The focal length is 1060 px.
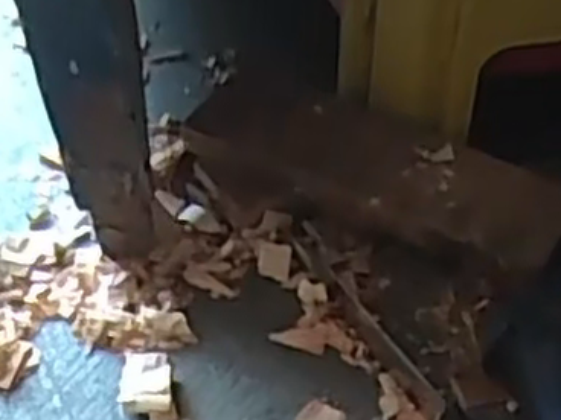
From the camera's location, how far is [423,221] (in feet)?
2.250

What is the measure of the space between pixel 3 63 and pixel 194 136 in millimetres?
219

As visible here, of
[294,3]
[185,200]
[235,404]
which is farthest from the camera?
[294,3]

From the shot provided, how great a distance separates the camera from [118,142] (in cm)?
66.5

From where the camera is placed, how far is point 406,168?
2.353ft

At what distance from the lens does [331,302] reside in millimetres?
695

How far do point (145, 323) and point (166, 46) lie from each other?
27.8 cm

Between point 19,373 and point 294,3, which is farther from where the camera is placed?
point 294,3

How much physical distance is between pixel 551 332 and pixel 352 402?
13.1 cm

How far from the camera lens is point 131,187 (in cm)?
69.2

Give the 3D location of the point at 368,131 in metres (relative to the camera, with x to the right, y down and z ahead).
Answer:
(0.061, -0.055, 0.739)

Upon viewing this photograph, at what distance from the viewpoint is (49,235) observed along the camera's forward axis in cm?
75.4

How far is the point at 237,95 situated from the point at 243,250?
0.444ft

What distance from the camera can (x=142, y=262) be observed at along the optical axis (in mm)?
728

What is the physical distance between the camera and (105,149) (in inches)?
26.27

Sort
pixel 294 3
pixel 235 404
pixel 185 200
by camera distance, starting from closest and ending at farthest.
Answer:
pixel 235 404, pixel 185 200, pixel 294 3

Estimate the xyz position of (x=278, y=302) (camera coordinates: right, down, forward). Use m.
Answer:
(-0.002, 0.063, 0.718)

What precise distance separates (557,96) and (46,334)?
1.270ft

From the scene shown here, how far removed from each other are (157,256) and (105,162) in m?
0.087

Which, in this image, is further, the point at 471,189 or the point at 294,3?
the point at 294,3

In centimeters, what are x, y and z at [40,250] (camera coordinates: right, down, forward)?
(-16.5, 2.8, 74.3)

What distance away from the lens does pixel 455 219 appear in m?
0.688

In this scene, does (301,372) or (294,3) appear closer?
(301,372)
